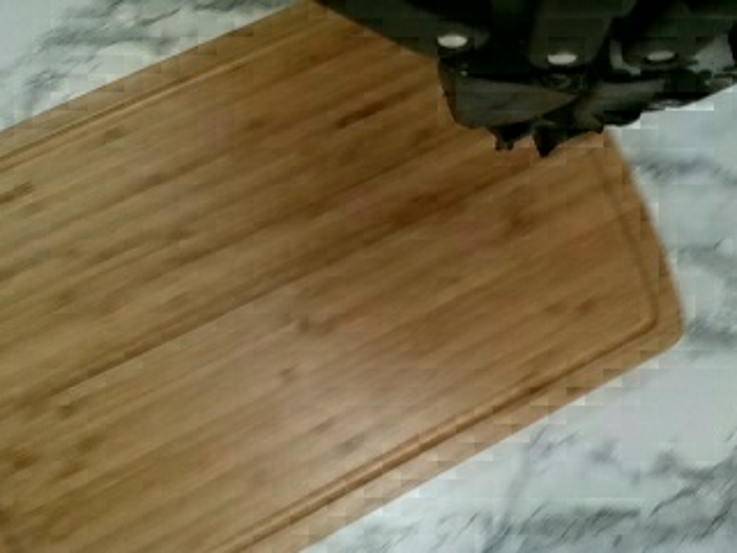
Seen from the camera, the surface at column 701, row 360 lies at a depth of 0.432 meters.
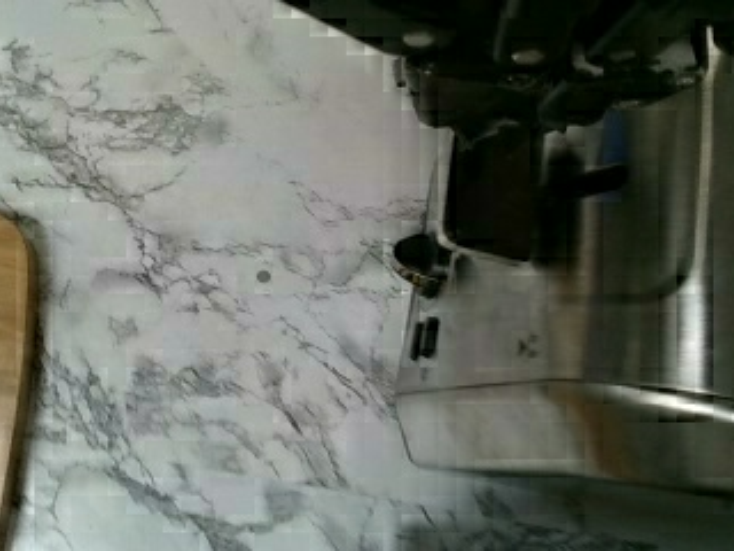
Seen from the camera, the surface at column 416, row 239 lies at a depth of 0.285 meters.
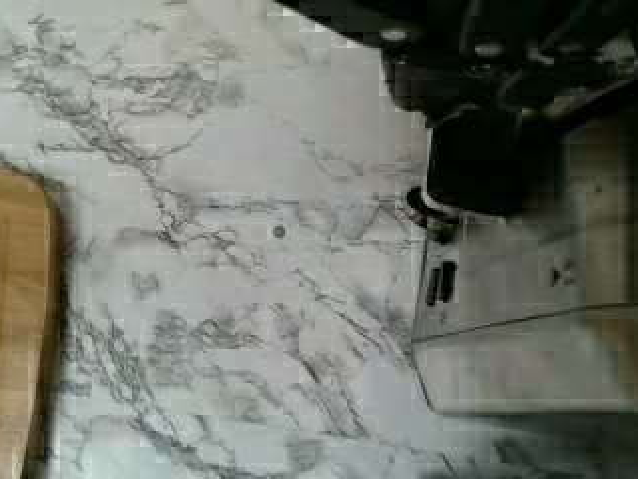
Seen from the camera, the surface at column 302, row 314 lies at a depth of 0.286 meters.
